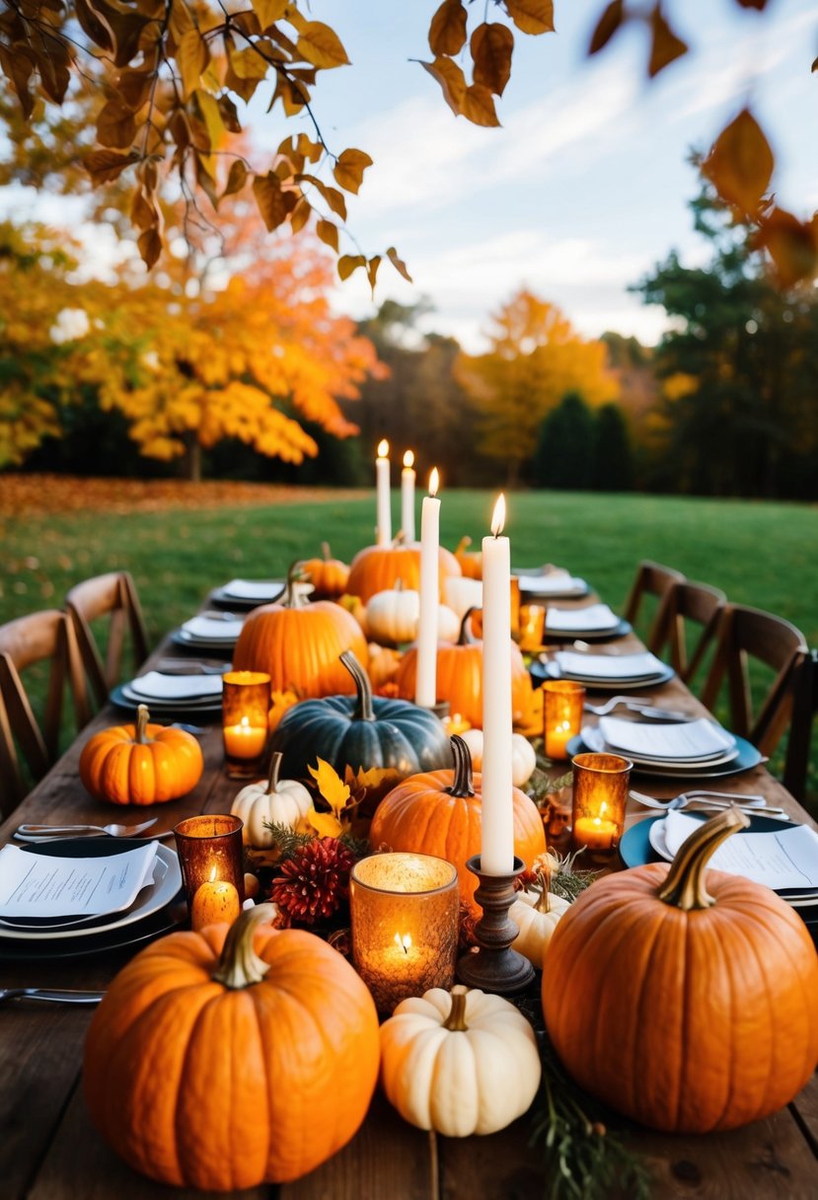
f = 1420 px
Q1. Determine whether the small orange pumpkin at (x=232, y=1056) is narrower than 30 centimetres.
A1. Yes

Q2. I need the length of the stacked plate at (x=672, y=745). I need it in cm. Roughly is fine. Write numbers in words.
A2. Twenty-four centimetres

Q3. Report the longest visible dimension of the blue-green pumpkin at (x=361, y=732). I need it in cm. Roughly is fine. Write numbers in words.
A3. Twenty centimetres

